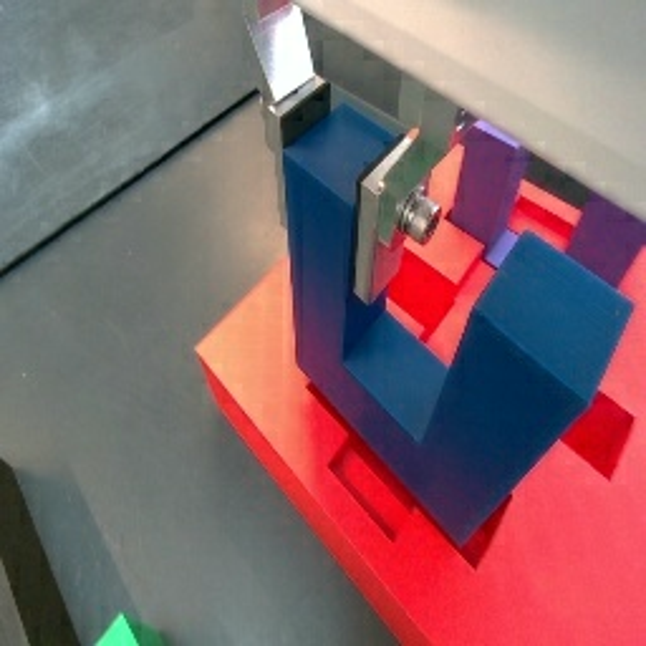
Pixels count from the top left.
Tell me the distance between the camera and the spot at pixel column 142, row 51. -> Roughly 406 mm
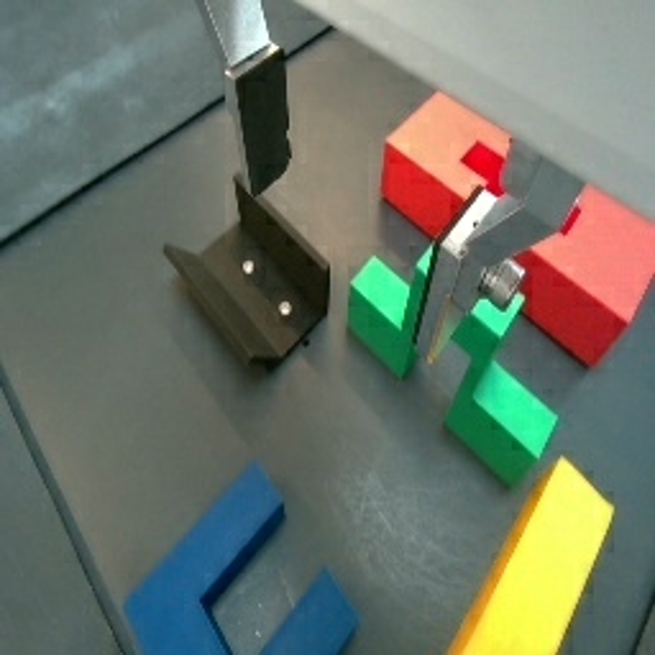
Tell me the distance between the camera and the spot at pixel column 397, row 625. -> Roughly 255 mm
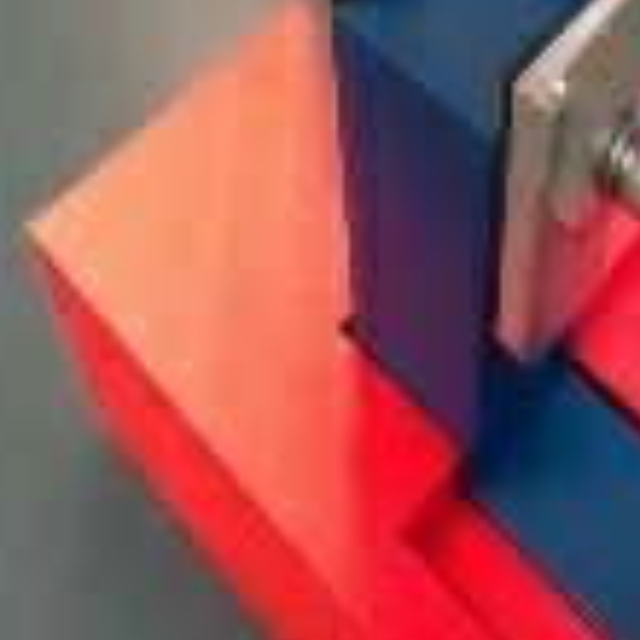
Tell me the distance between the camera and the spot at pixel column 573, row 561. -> Roughly 161 mm
